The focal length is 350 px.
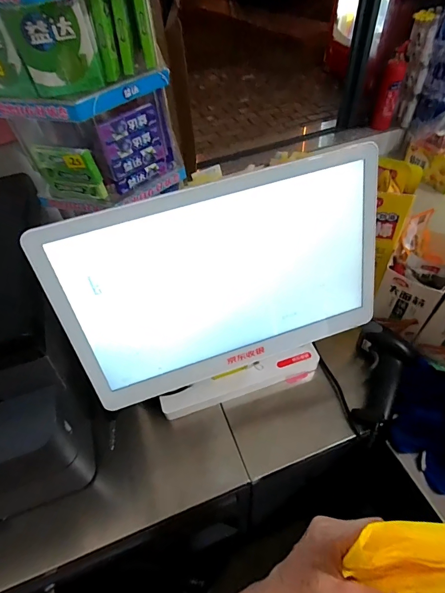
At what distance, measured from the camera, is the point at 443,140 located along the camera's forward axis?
6.627ft

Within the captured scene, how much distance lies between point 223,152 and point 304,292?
1707 mm

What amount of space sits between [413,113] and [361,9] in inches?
26.76

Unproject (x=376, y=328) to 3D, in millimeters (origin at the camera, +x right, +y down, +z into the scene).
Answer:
(239, 49, 549)

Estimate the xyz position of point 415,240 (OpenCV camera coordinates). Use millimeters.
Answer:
(348, -101, 636)

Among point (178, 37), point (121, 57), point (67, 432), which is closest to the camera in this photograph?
point (121, 57)

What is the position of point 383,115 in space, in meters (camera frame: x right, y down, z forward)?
(1.010, -1.136, 2.220)

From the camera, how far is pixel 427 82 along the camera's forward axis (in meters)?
2.096

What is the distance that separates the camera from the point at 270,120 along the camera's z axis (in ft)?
8.121

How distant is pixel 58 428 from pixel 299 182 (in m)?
0.383

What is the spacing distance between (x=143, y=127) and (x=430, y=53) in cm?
237.0

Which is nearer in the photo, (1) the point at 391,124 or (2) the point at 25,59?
(2) the point at 25,59

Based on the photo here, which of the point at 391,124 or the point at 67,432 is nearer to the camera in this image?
the point at 67,432

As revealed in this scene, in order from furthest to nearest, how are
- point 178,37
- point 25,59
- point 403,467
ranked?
point 178,37 → point 403,467 → point 25,59

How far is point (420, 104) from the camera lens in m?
2.186

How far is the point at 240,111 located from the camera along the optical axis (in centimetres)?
263.2

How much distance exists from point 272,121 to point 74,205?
7.642ft

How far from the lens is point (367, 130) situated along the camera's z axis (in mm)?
2337

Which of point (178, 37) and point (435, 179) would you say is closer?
point (178, 37)

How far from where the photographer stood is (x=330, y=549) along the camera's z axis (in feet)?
0.875

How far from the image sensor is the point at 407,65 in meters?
2.113

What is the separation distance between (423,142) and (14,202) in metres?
2.344

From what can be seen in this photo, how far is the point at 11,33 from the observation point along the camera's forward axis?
12.25 inches
